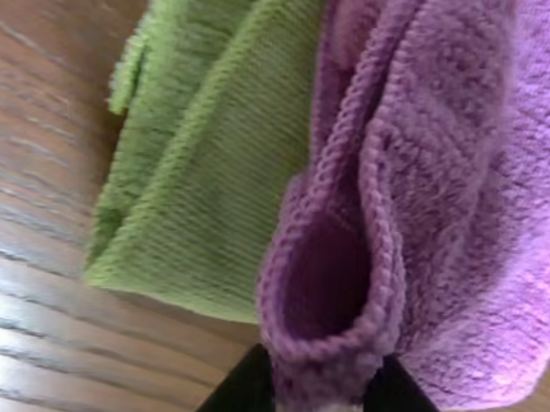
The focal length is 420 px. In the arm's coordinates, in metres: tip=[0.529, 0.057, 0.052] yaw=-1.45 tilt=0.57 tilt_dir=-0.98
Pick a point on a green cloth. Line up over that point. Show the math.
Green cloth: pixel (212, 84)
Spot straight below the gripper: (227, 281)
Offset right in the picture ≈ -0.013 m
Offset up in the picture ≈ 0.063 m
Picture right, in the arm's axes = (cos(yaw), sin(yaw)) = (cos(-1.45), sin(-1.45)) = (0.121, -0.993)
Picture up, in the arm's axes = (-sin(yaw), cos(yaw)) = (0.993, 0.121)
Move = offset right × picture right + offset up × picture up = -0.013 × (0.121, -0.993) + 0.063 × (0.993, 0.121) = (0.061, 0.021) m
New position = tip + move = (0.529, 0.057) + (0.061, 0.021) = (0.590, 0.078) m
Distance to move = √(0.061² + 0.021²) = 0.065 m
Lined up before moving (within 0.02 m)? 0.065 ≥ 0.02, so no
